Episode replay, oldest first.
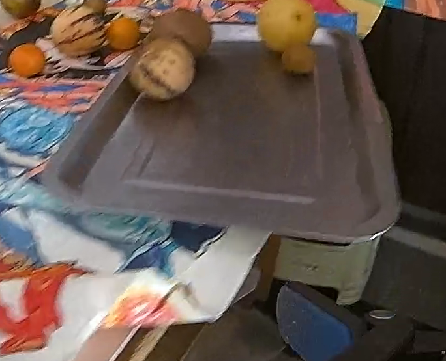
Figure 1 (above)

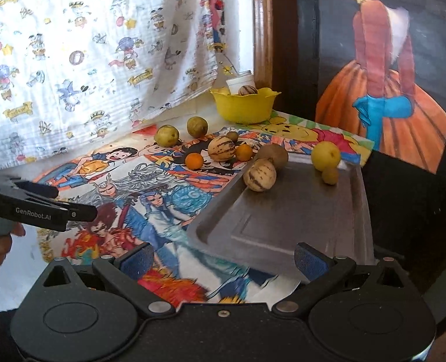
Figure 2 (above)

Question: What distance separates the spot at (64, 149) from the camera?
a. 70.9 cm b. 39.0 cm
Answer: b

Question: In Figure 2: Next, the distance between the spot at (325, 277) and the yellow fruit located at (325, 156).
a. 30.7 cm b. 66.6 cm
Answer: a

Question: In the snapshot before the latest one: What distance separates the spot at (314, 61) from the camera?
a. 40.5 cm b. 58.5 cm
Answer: a

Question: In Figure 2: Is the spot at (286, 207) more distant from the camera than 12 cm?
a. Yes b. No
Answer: a

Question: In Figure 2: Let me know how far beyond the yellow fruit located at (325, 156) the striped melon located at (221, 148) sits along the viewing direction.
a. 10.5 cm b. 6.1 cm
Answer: b

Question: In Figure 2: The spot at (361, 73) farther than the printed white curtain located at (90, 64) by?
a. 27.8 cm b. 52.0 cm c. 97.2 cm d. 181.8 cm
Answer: a

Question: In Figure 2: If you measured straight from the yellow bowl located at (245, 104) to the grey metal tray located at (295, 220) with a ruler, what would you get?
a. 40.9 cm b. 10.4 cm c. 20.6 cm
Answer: a

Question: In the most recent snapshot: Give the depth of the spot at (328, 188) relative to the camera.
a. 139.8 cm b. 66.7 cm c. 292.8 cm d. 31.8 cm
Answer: d

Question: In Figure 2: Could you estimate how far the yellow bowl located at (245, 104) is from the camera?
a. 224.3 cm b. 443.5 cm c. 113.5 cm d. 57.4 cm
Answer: d

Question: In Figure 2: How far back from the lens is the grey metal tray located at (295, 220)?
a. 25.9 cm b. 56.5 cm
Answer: a

